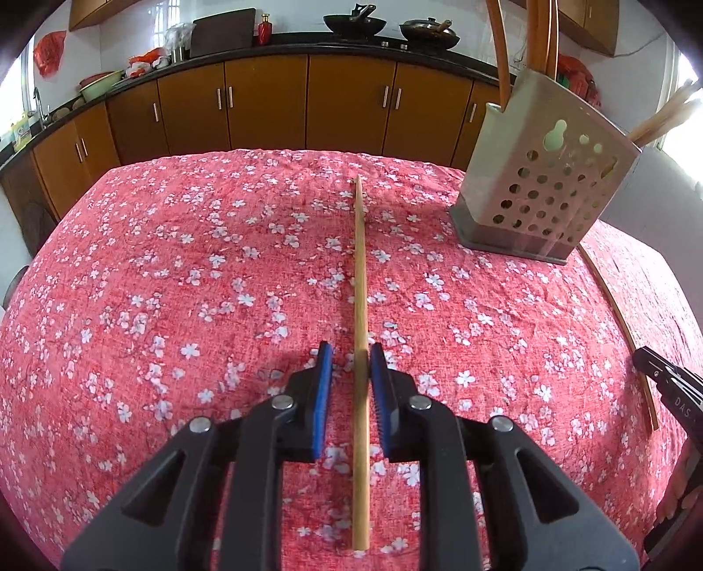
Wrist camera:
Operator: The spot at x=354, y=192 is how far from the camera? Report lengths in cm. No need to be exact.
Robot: 22
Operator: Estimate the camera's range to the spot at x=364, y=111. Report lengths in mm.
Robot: 1037
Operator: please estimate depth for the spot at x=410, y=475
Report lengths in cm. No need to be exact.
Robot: 10
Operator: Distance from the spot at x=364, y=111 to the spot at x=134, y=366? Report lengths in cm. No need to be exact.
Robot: 126
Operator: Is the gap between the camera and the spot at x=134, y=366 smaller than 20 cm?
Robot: yes
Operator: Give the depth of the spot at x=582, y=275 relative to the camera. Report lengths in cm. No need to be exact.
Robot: 20
